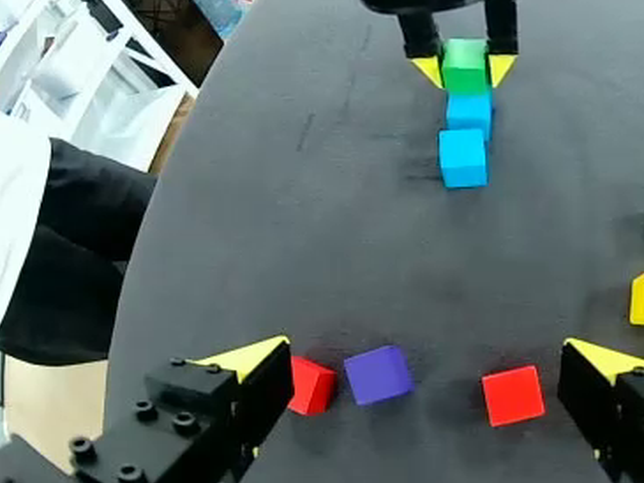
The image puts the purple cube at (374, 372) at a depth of 21cm.
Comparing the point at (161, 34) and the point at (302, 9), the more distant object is the point at (161, 34).
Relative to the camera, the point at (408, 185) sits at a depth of 27cm.
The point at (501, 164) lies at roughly 24cm from the camera.
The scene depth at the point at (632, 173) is 19cm.
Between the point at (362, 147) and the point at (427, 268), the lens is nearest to the point at (427, 268).
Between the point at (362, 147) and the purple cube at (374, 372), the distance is 18cm.
